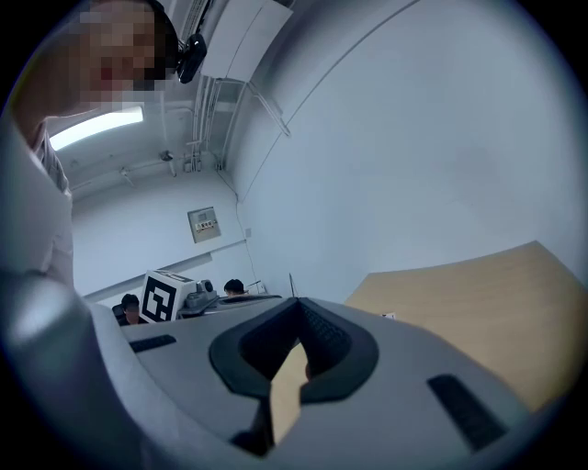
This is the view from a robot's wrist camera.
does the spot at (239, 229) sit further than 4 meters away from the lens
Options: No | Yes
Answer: No
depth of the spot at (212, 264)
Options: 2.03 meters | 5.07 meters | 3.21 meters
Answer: 2.03 meters
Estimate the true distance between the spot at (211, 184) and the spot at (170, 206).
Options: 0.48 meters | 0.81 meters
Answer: 0.81 meters
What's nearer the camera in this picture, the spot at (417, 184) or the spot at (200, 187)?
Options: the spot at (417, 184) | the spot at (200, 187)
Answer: the spot at (417, 184)
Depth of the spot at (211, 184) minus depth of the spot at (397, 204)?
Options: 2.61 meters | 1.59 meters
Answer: 1.59 meters
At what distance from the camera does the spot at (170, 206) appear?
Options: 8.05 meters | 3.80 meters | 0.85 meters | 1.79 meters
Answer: 1.79 meters
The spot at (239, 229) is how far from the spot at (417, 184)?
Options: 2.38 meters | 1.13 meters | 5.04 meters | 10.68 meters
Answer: 2.38 meters
